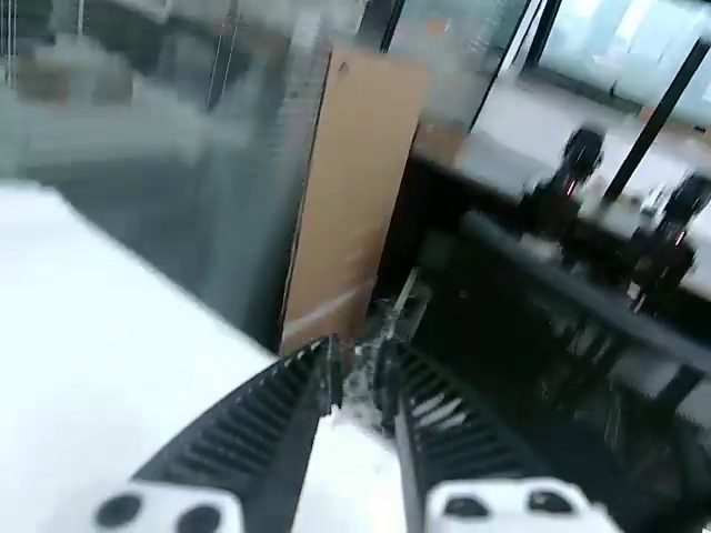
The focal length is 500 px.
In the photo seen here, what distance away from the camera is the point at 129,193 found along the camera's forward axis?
0.837 m

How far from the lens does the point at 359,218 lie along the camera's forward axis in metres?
1.306

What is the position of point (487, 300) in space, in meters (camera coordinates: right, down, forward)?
(0.134, 0.037, 0.558)

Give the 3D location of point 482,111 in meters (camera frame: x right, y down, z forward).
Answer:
(0.467, -0.626, 2.022)

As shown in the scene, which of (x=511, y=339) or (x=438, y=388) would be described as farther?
(x=511, y=339)

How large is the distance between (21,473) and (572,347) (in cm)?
48.0

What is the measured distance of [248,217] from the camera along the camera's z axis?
1090 mm

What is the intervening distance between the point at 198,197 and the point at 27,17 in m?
0.401

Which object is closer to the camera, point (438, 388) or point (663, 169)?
point (438, 388)

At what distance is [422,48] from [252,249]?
78.1cm

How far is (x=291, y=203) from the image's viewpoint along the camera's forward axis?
1161 mm

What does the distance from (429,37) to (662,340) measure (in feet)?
4.076

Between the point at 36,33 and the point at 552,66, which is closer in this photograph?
the point at 36,33

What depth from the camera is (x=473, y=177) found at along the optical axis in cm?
144.1

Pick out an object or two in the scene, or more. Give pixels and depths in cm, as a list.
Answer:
- brown cardboard sheet [350, 189]: 120.2 cm

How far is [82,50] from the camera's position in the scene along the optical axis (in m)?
0.689

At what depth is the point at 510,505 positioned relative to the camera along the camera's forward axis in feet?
0.242

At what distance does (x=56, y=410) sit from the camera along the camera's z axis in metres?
0.381
